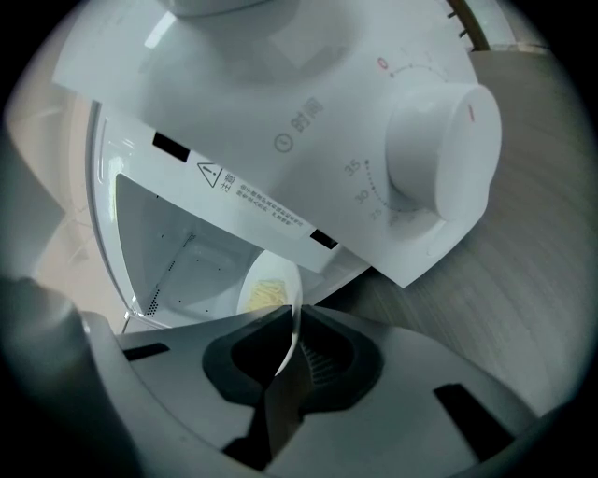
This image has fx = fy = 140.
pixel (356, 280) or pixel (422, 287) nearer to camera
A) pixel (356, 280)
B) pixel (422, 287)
B
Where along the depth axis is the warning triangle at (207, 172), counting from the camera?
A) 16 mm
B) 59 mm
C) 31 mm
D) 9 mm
B
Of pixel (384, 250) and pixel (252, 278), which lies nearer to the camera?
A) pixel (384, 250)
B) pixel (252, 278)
A
